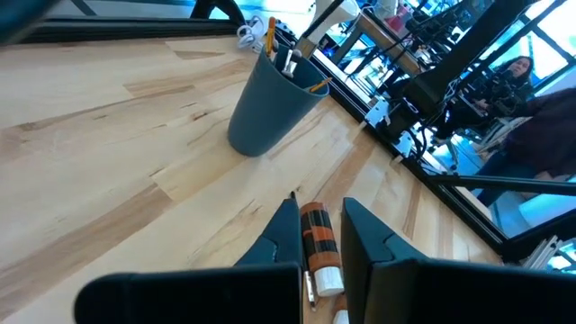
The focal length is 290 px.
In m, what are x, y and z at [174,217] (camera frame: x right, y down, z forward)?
(-0.105, 0.048, 0.265)

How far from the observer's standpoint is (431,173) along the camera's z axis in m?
0.630

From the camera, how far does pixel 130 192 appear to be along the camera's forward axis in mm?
256

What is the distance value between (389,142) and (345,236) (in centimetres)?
58.8

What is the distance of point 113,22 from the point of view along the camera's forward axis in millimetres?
365

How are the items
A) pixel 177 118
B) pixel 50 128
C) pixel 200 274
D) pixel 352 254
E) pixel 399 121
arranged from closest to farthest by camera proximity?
pixel 200 274
pixel 352 254
pixel 50 128
pixel 177 118
pixel 399 121

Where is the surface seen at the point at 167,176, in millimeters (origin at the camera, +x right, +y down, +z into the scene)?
(-121, 12, 288)

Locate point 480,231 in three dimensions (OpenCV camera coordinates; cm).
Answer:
(41.2, 14.5, 62.5)

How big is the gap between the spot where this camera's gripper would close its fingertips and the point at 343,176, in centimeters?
36.7

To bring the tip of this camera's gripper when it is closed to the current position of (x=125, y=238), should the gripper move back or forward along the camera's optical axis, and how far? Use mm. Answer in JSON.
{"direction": "forward", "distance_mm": 121}

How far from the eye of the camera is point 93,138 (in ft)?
0.881

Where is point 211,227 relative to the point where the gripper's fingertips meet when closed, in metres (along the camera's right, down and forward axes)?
(-0.086, 0.041, 0.170)

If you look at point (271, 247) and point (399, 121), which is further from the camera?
point (399, 121)

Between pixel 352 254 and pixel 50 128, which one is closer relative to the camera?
pixel 352 254

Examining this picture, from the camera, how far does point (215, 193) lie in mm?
308

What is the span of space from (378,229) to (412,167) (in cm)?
60.9

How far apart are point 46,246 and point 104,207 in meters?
0.046

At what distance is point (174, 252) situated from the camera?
0.245 m

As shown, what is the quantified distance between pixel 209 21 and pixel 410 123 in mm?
440

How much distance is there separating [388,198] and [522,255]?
1.148ft

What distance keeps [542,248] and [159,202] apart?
691 mm

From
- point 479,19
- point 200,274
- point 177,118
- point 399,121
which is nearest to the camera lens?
point 200,274

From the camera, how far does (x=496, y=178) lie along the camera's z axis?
57.2cm

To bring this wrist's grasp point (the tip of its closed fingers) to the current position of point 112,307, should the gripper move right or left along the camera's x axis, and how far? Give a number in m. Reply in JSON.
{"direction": "left", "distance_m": 0.033}

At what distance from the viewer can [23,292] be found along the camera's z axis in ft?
0.587

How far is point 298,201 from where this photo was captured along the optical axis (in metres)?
0.373

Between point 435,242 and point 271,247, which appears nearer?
point 271,247
